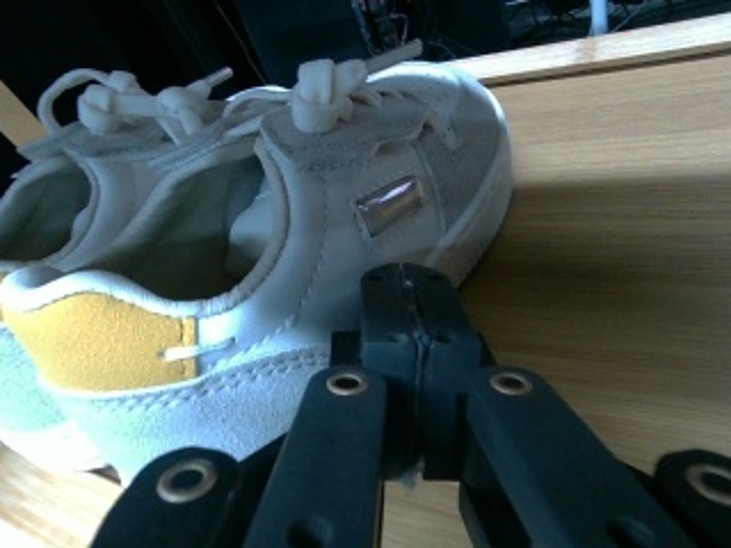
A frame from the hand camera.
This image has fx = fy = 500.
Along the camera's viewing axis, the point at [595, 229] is 14.0 cm out.
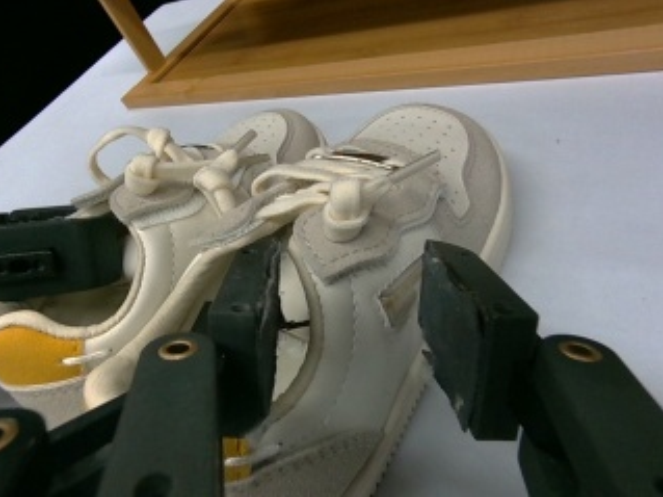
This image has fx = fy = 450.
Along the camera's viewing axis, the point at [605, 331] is 13.3 cm out.
